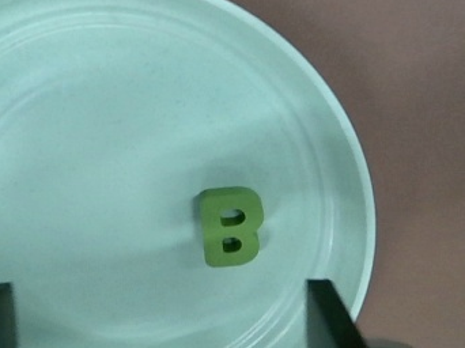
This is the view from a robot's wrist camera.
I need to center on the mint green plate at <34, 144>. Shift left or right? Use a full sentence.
With respect to the fingers, the mint green plate at <34, 144> is located on the left.

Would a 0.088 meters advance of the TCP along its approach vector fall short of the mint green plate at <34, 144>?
no

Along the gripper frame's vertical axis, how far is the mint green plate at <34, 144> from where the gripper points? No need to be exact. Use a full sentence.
In end-effector coordinates, the vertical delta from the gripper's pointing axis to the mint green plate at <34, 144> is 0.04 meters up.

